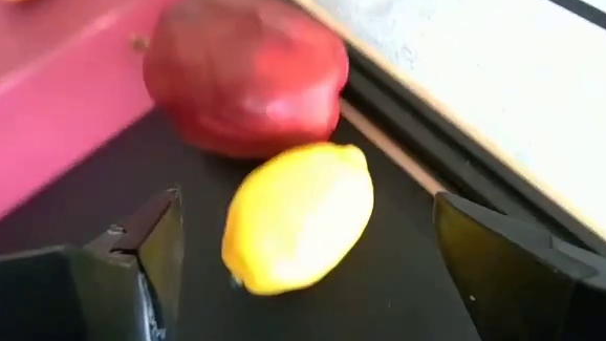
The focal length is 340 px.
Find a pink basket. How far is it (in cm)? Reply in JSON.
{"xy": [55, 89], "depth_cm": 16.1}
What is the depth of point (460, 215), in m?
0.09
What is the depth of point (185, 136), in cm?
15.2
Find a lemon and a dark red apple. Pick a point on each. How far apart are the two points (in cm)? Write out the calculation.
Lemon: pixel (299, 215), depth ≈ 12.5 cm
Dark red apple: pixel (246, 68), depth ≈ 13.4 cm
Offset in the image plane ≈ 5.9 cm
Depth offset = 13.4 - 12.5 = 0.9 cm
Total distance = sqrt(offset in the image plane^2 + depth offset^2) = sqrt(5.9^2 + 0.9^2) = 6.0 cm
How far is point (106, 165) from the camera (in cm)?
18.8
